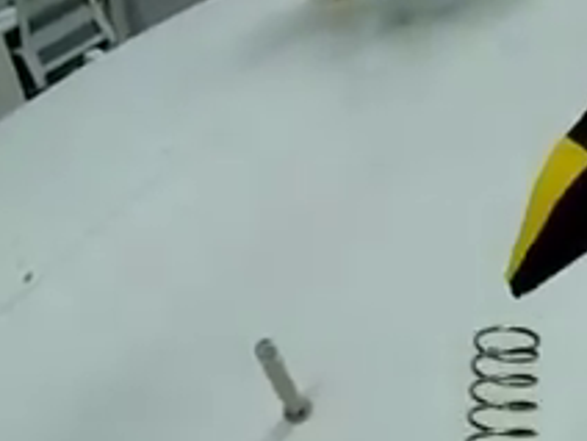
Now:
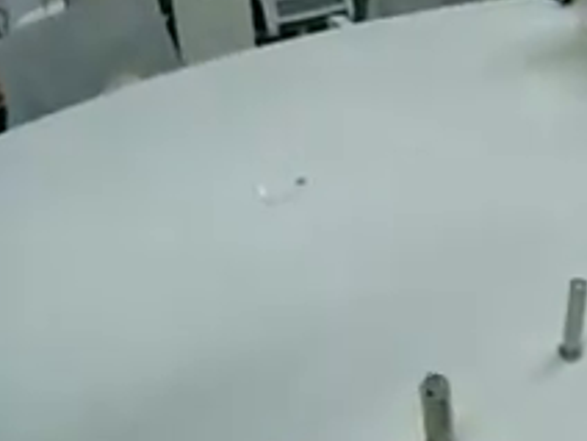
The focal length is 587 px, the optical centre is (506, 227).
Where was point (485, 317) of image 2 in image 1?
[212, 387]
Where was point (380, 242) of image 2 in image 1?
[106, 325]
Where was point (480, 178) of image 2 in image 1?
[200, 212]
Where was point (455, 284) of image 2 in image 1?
[180, 354]
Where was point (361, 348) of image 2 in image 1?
out of view
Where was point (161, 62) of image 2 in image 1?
out of view
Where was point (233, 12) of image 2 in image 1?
out of view
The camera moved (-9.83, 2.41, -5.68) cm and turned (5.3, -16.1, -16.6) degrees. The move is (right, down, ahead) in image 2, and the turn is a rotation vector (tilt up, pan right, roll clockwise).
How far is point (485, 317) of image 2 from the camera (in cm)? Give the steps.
Same point in image 1: (212, 387)
Lens distortion: too large to triangulate
Estimated depth ≈ 41.3 cm
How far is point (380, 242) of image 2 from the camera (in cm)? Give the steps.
Same point in image 1: (106, 325)
Lens distortion: too large to triangulate
Estimated depth ≈ 48.9 cm
